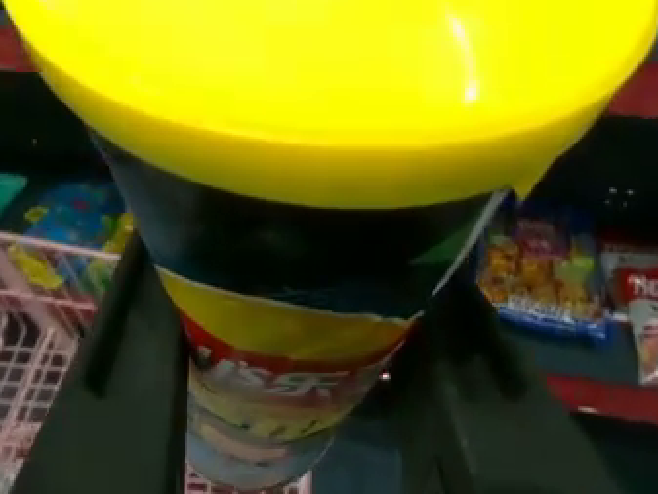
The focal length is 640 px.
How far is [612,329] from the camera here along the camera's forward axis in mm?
855

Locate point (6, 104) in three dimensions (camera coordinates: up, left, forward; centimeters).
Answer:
(23.8, 53.6, 98.8)

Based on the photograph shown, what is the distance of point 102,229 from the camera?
0.948 m

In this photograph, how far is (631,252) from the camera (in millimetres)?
939

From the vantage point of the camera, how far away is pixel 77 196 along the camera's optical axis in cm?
98.6

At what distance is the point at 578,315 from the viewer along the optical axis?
2.740ft

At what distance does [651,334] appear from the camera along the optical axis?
32.84 inches

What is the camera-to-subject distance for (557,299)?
2.790 feet

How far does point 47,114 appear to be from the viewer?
38.84 inches

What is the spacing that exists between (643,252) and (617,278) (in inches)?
3.35

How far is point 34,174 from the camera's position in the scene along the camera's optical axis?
3.452ft

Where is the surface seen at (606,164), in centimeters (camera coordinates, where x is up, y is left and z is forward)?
(11.4, -37.7, 94.1)

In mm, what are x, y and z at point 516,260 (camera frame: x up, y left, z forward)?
(-17, -245, 895)
